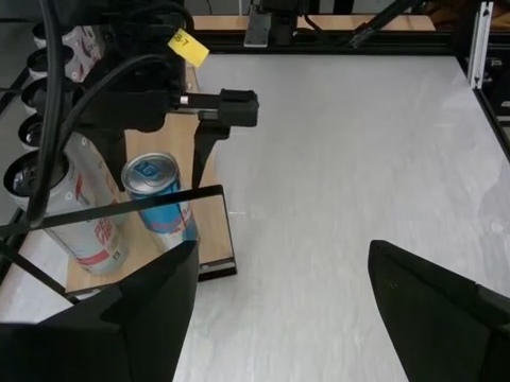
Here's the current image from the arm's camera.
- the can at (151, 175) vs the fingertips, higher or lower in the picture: higher
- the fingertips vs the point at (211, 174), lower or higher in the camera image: lower
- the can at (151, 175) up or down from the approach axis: down
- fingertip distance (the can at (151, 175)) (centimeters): 23
